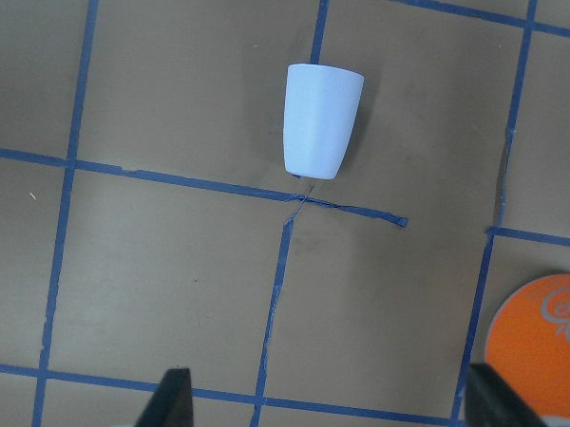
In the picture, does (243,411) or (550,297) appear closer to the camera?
(550,297)

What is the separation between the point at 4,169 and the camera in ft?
1.572

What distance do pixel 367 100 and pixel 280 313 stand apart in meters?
0.262

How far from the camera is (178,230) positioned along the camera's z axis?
19.45 inches

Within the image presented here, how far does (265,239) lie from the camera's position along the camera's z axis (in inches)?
19.69

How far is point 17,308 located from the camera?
0.490m

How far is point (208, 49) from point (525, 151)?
14.93 inches

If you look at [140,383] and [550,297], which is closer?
[550,297]

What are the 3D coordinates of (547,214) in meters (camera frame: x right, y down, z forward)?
(0.310, 0.002, 0.515)

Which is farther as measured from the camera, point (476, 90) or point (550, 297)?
point (476, 90)

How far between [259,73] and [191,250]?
8.32 inches

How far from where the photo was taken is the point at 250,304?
1.653 ft

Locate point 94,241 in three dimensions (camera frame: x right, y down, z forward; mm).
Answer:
(-210, 31, 490)

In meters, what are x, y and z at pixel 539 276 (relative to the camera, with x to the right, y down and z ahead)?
(0.303, 0.075, 0.519)

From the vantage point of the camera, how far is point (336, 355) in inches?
20.20

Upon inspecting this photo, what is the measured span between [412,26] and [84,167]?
395 mm

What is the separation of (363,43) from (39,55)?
35.0 cm

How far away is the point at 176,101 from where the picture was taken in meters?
0.485

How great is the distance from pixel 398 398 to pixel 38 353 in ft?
1.366

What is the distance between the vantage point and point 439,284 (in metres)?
0.514

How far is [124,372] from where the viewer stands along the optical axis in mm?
501
